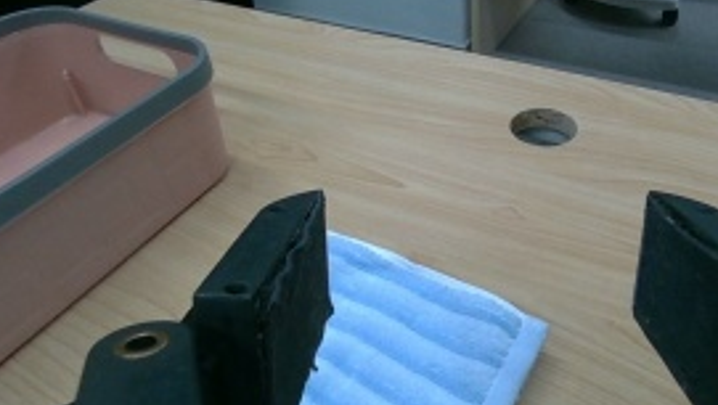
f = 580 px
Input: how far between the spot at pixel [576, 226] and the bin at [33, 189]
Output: Around 289 mm, point to point.
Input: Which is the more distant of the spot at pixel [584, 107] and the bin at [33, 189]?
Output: The spot at pixel [584, 107] is the more distant one.
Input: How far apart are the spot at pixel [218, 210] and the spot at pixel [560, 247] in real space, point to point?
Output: Roughly 219 mm.
